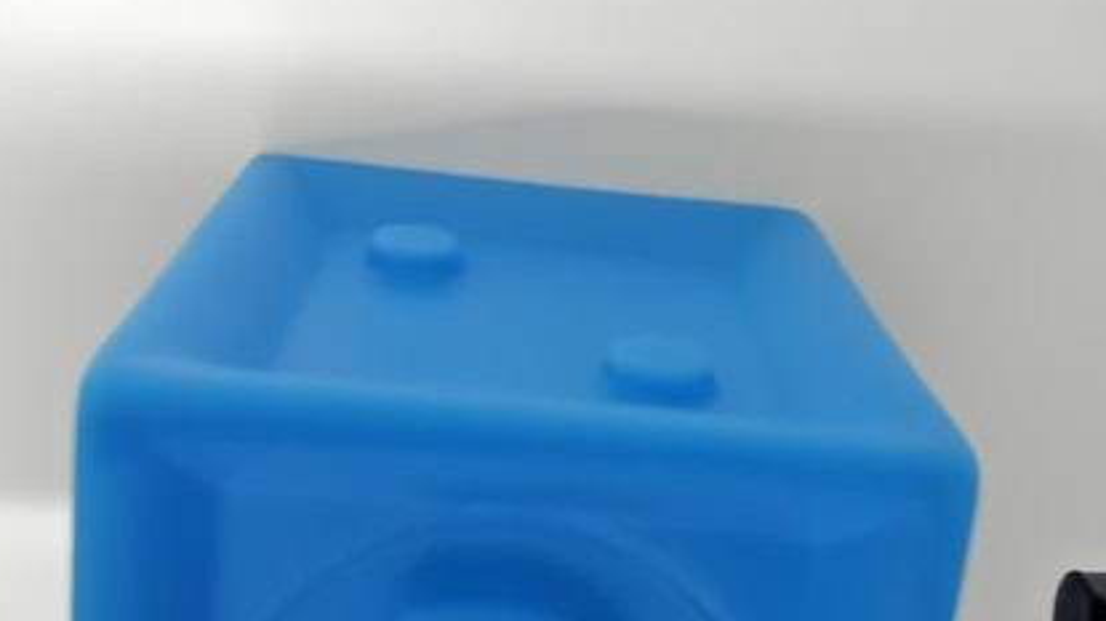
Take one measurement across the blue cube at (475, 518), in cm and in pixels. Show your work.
Actual span ≈ 5.3 cm
Endpoints: (78, 518), (968, 518)
Span in pixels = 968 − 78 = 890 px
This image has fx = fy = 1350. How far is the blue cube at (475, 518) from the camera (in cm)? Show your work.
Distance = focal length × actual span / span in pixels = 1350 × 5.3 / 890 = 8.0 cm
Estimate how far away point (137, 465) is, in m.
0.079
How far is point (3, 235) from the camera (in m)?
0.130
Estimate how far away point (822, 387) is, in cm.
9.0
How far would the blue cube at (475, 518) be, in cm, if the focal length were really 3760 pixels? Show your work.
Distance = focal length × actual span / span in pixels = 3760 × 5.3 / 890 = 22.4 cm
